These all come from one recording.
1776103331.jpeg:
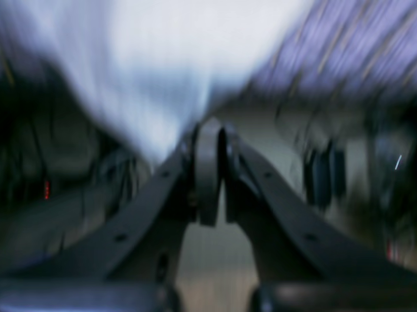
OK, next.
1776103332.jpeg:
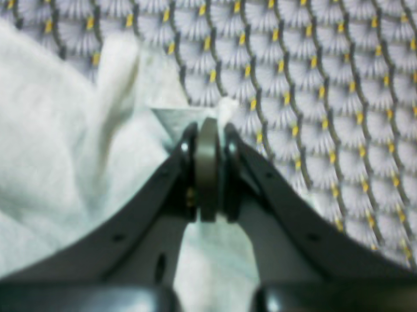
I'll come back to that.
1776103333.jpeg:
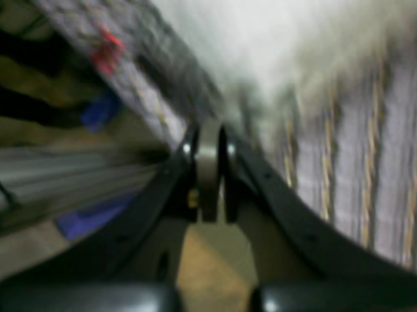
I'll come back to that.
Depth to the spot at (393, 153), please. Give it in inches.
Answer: Roughly 6.2 in from the viewpoint.
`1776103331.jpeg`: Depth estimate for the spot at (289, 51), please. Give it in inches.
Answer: Somewhere near 6.3 in.
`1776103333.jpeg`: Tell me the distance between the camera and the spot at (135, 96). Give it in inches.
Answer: Roughly 8.8 in.
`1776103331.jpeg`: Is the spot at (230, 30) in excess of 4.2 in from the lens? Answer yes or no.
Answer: Yes.
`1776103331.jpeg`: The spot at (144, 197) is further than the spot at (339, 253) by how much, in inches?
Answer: About 0.9 in further away.
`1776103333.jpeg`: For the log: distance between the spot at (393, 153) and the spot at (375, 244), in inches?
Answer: Roughly 2.6 in in a straight line.
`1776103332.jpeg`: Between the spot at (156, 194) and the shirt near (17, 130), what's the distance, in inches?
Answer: It's about 5.7 in.
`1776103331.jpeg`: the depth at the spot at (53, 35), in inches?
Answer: The camera is 5.8 in from the spot at (53, 35).
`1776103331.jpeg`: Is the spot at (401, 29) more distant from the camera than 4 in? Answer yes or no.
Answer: Yes.
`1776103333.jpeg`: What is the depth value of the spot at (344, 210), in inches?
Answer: The camera is 6.7 in from the spot at (344, 210).
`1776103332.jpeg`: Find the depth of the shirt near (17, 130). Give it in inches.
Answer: It's roughly 6.4 in from the lens.
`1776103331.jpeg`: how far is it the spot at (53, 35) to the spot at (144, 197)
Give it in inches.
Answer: roughly 5.3 in
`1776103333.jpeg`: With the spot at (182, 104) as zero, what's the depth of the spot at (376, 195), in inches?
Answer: My estimate is -1.7 in.
